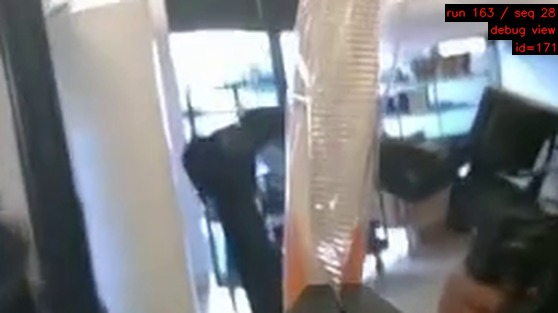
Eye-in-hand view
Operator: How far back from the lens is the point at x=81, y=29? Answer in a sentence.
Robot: The depth is 15.8 feet.
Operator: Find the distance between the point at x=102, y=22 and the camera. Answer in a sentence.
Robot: It's roughly 15.9 feet from the lens.
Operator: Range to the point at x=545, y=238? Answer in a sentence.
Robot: It's about 1.7 feet away.
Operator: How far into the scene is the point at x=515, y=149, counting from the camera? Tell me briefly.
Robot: Depth: 1.8 feet.
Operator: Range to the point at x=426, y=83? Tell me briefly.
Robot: 16.5 feet, roughly.
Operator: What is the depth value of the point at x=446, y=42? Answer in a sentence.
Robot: That's 16.6 feet.
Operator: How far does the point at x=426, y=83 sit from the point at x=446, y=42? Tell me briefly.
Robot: approx 1.1 feet
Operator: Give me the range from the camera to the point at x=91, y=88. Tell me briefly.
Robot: Roughly 15.8 feet.
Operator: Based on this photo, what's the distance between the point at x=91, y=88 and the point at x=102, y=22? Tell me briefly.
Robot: approx 1.5 feet
